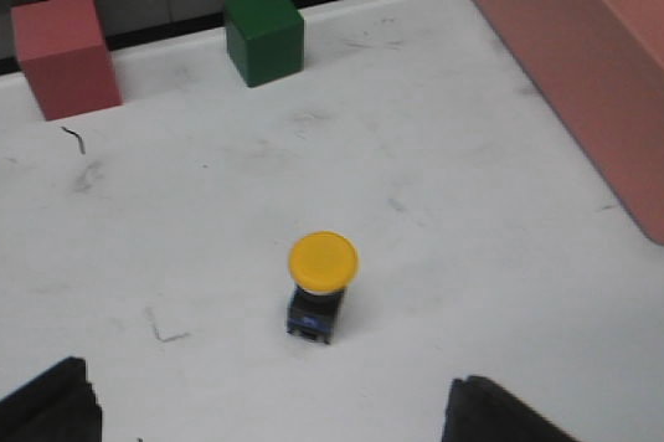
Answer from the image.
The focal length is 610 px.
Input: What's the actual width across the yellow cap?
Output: 0.036 m
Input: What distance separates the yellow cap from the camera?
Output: 0.328 m
